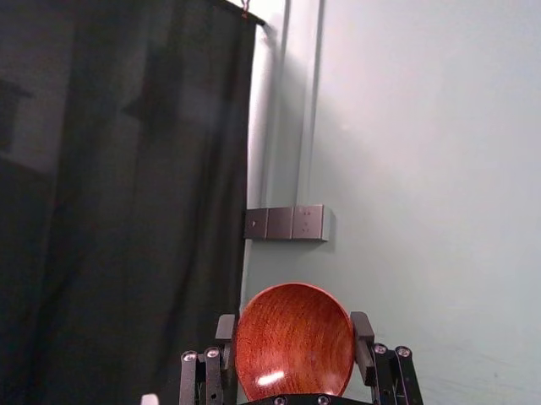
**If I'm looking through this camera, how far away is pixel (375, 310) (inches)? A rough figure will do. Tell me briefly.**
Measured from the camera, pixel (375, 310) is 28 inches away.

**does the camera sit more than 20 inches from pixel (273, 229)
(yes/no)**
Yes

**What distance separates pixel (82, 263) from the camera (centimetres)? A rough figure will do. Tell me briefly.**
The z-distance from the camera to pixel (82, 263) is 77 centimetres.

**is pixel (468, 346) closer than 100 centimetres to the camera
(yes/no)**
Yes

